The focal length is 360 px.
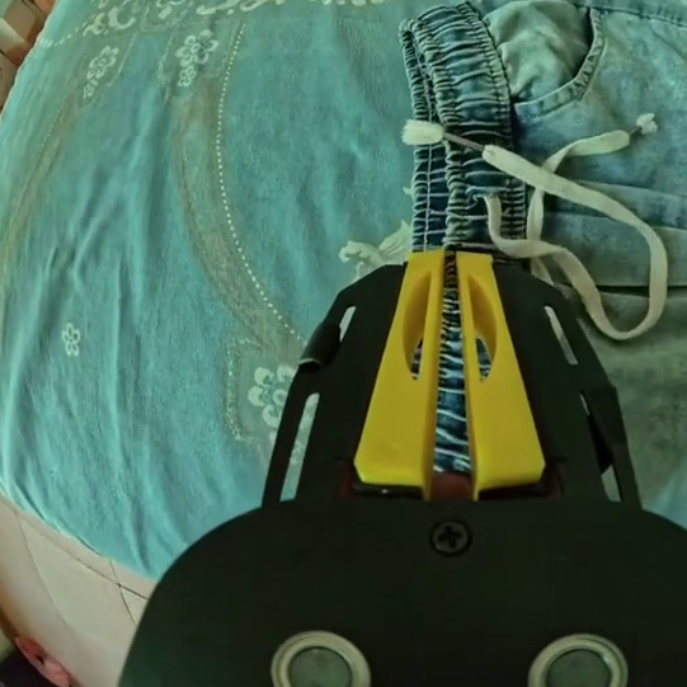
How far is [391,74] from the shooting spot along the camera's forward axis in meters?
0.209

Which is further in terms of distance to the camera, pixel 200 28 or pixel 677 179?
pixel 200 28

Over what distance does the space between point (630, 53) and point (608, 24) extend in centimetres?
3.6

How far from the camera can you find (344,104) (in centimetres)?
21.6

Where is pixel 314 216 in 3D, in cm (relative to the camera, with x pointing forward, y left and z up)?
(22.4, 2.1, 8.0)

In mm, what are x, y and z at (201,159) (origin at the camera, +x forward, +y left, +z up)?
(235, 111, 125)

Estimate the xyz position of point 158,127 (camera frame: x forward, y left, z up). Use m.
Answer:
(0.240, 0.160, 0.157)

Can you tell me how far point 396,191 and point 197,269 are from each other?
0.145m

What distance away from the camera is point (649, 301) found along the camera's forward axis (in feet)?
0.576

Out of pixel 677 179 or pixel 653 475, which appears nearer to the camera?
pixel 677 179

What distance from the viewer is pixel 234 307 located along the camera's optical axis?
0.235m

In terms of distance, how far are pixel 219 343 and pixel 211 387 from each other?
3.0 cm

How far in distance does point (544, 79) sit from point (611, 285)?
0.152m

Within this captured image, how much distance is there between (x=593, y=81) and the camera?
169 mm

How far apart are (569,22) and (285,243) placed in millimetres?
283

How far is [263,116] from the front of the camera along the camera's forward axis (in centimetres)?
22.6

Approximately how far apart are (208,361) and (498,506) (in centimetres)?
21.9

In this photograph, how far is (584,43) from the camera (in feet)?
0.546

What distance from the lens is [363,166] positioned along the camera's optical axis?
0.713 feet

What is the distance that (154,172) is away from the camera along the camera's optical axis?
241 millimetres
